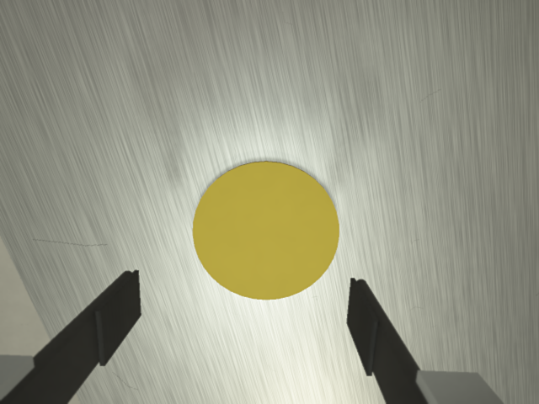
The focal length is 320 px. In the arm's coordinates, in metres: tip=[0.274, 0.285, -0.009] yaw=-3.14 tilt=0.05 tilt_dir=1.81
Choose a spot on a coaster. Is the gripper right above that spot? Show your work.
Coaster: at (265, 231)
Where the gripper would land: (252, 235)
Offset right in the image ≈ 0.008 m
Offset up in the image ≈ 0.003 m
Image right, in the arm's axes = (cos(yaw), sin(yaw)) = (cos(-3.14), sin(-3.14)) = (-1.000, -0.002)
Image up, in the arm's axes = (-sin(yaw), cos(yaw)) = (0.002, -1.000)
Move = offset right × image right + offset up × image up = 0.008 × (-1.000, -0.002) + 0.003 × (0.002, -1.000) = (-0.008, -0.003) m
Target = tip + move = (0.274, 0.285) + (-0.008, -0.003) = (0.266, 0.282) m
Length of the move = √((-0.008)² + (-0.003)²) = 0.009 m
Lined up (within 0.02 m)? 0.009 < 0.02, so yes
